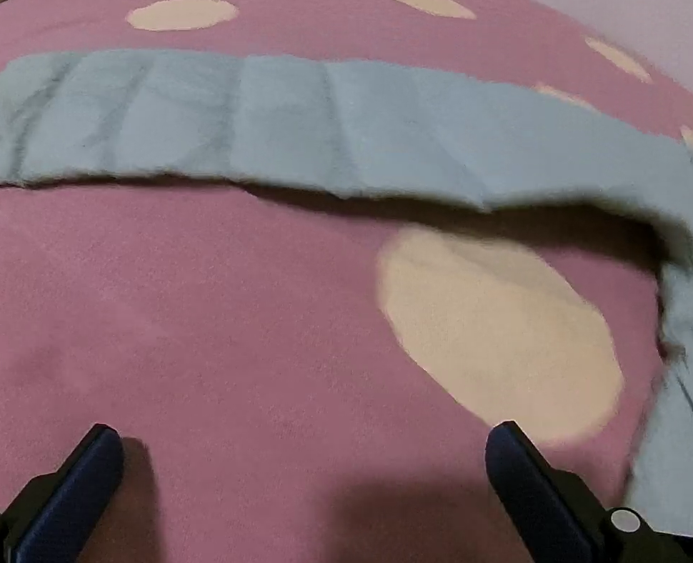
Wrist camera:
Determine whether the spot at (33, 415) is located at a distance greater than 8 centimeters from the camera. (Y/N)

Y.

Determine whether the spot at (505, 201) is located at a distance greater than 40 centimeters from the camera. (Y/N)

N.

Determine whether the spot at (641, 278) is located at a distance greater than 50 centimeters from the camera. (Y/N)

N.

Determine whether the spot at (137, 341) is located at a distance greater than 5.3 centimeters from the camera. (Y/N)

Y.

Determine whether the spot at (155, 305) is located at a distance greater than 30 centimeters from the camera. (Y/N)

N.

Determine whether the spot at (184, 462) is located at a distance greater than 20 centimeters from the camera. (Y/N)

N.

